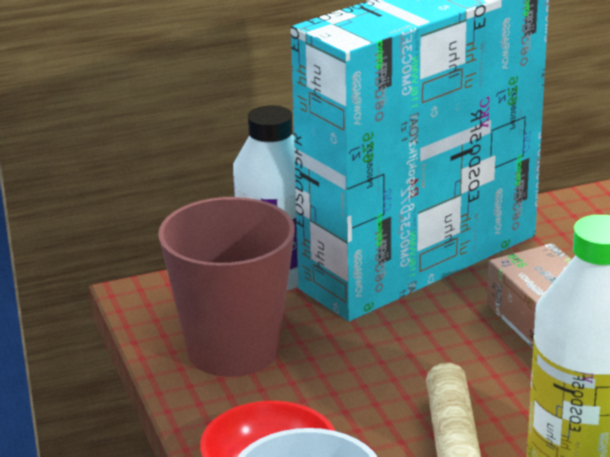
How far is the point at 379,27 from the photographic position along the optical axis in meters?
1.00

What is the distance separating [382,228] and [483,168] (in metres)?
0.09

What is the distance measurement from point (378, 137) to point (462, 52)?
0.08 meters

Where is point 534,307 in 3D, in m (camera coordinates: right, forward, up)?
(0.147, 1.024, -0.051)

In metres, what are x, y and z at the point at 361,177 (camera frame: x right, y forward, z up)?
(0.036, 1.024, 0.033)

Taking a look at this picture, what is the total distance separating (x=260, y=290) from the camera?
98.4 centimetres

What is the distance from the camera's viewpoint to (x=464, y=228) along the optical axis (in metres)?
1.11

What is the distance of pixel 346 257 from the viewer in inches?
41.20

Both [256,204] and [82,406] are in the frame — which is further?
[82,406]

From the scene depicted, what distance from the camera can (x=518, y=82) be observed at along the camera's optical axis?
108.4 centimetres

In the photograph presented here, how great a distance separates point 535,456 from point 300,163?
0.27 meters

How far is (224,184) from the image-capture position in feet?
4.92

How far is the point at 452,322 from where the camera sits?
1.07m

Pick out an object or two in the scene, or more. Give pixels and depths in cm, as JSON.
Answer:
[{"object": "cup", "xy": [229, 294], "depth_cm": 97.7}]

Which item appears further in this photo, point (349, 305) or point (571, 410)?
point (349, 305)

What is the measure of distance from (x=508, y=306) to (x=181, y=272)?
22.6cm

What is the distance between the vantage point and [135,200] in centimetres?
147.4

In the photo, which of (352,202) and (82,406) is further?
(82,406)
